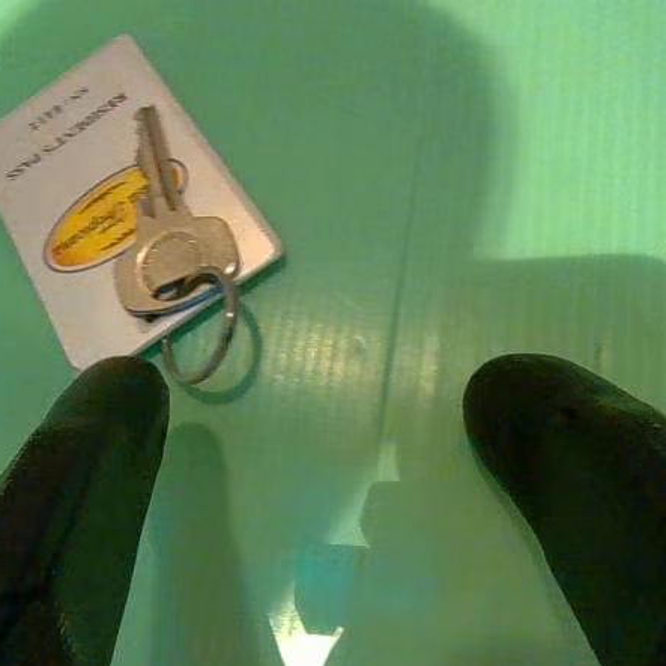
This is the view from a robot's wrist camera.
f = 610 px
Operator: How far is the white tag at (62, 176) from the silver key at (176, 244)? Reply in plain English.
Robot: Around 1.5 inches.
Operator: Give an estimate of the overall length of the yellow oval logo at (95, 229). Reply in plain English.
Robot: It measures roughly 1.1 inches.
